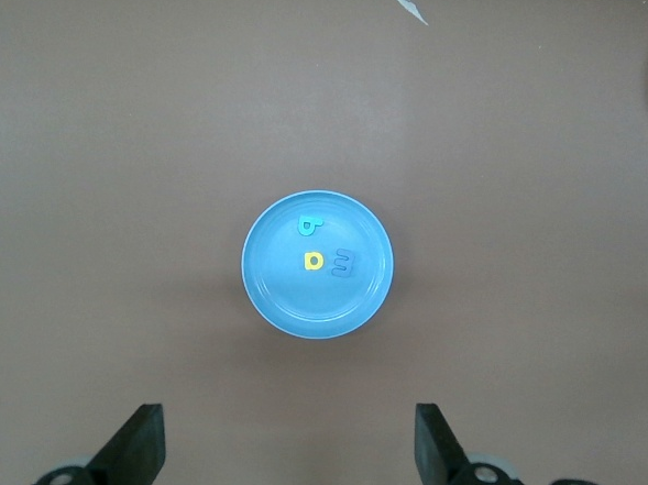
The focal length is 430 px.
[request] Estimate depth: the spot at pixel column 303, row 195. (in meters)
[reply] Around 0.544 m.
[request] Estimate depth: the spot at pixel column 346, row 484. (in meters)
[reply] Around 0.619 m.
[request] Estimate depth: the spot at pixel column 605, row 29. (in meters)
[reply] Around 0.550 m.
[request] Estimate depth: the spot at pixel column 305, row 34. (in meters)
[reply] Around 0.541 m.
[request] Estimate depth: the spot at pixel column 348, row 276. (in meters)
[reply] Around 0.573 m.
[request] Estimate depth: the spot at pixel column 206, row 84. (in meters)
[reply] Around 0.545 m.
